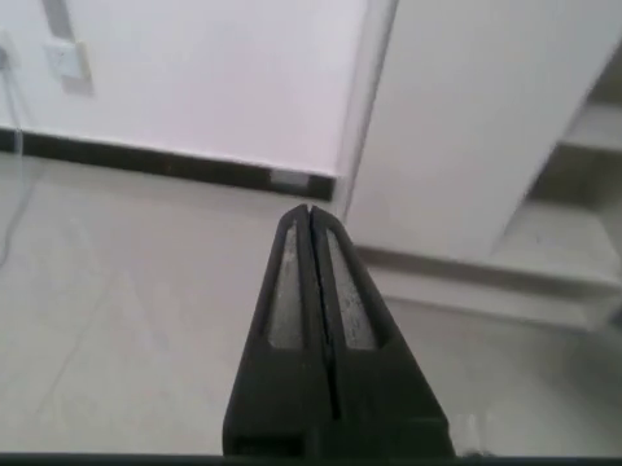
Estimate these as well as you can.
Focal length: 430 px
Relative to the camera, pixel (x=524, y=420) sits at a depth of 63.6 cm.
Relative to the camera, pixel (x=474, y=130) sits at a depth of 50.3 cm.
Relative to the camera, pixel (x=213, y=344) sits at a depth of 64.0 cm.
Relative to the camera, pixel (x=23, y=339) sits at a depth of 60.4 cm.
